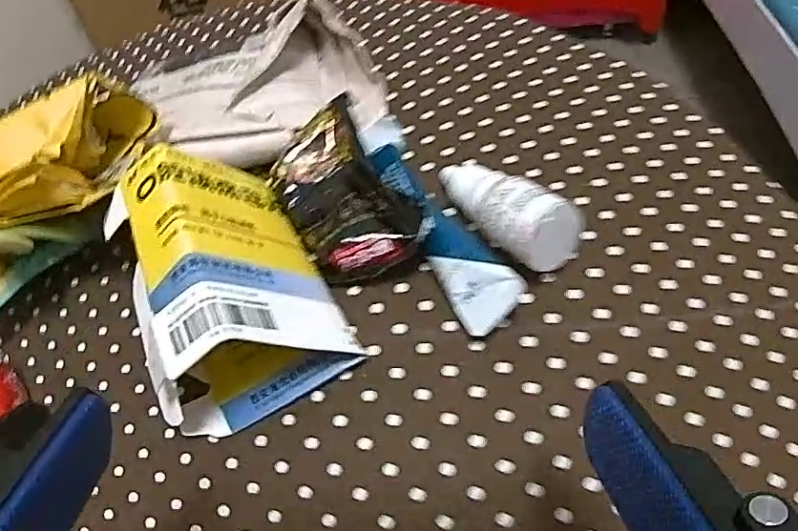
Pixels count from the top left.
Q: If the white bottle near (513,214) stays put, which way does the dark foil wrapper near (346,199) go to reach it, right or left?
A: right
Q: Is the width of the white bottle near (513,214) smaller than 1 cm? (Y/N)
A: N
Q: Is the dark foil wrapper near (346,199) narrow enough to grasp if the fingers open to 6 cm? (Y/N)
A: Y
